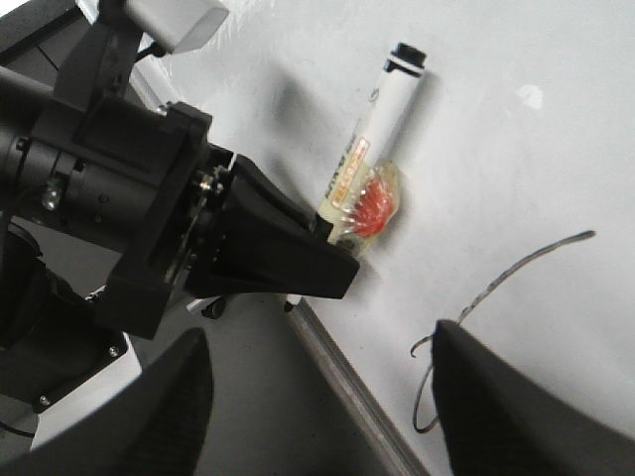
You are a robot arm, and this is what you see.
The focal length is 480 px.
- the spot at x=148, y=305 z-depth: 16 cm.
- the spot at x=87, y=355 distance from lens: 43 cm.
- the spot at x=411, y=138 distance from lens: 23 cm.
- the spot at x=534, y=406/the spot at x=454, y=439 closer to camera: The spot at x=534, y=406.
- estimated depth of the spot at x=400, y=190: 24 cm.
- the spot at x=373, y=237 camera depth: 24 cm.
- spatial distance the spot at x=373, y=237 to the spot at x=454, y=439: 15 cm.
